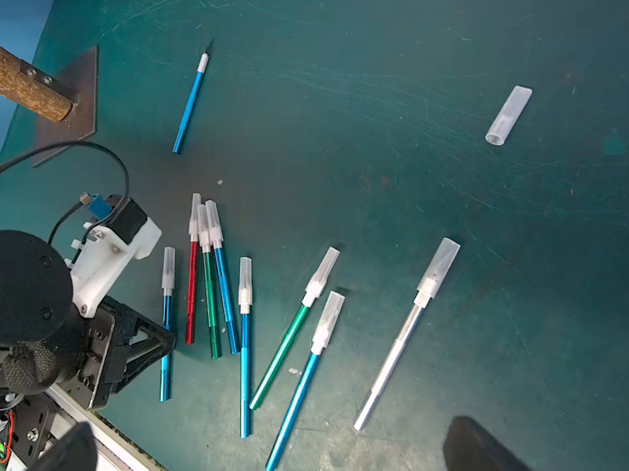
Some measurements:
### Is the whitish knife @ (402,339) in front of point (139,127), as seen from the camera? (Y/N)
Y

### I want to know how far the whitish knife @ (402,339) is from point (465,322). Give it in mm.
43 millimetres

### From where the camera stands, is point (225,213) or point (618,424) closer?
point (618,424)

### What's the distance from my viewpoint to point (465,322) (mm)?
268 millimetres

### Which is nearer to the camera, would you say: point (76,118) or point (365,100)?
point (365,100)

### distance camera point (274,396)
Give it in mm.
302 millimetres

